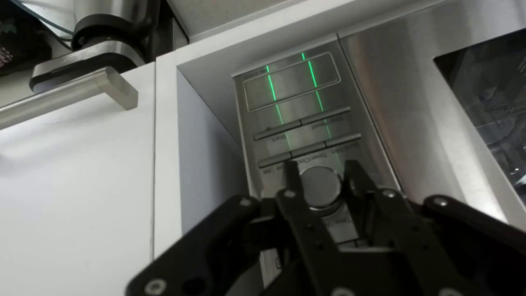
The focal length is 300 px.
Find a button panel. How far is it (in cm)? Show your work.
Position in the image: (287, 88)
Opposite edges: (242, 132), (369, 113)
Span in the image = √((369 - 242)² + (132 - 113)²) = 128 px
Actual span ≈ 8.7 cm
Distance = focal length · actual span / span in the image = 300 · 8.7 / 128 = 20.4 cm
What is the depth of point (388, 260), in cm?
9.2
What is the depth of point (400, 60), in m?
0.205
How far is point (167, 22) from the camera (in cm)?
72.4
